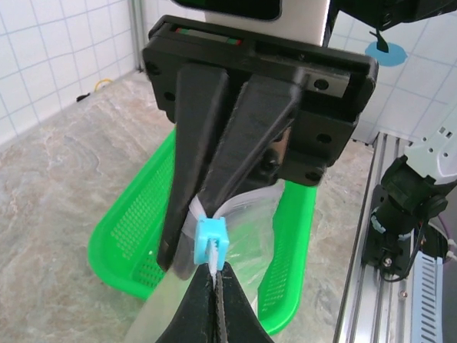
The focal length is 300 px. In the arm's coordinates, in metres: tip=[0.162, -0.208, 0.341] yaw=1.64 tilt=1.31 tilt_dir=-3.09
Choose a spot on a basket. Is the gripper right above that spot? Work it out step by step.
Basket: at (123, 246)
Where the gripper would land: (214, 279)
Offset right in the image ≈ -0.110 m
Offset up in the image ≈ 0.200 m
Image right, in the arm's axes = (cos(yaw), sin(yaw)) = (cos(1.64), sin(1.64)) = (-0.069, 0.998)
Image up, in the arm's axes = (-sin(yaw), cos(yaw)) = (-0.998, -0.069)
Move = offset right × image right + offset up × image up = -0.110 × (-0.069, 0.998) + 0.200 × (-0.998, -0.069) = (-0.192, -0.124) m
Goal = tip + move = (0.162, -0.208) + (-0.192, -0.124) = (-0.030, -0.332) m
Distance to move = √((-0.192)² + (-0.124)²) = 0.229 m
Lined up (within 0.02 m)? 0.229 ≥ 0.02, so no
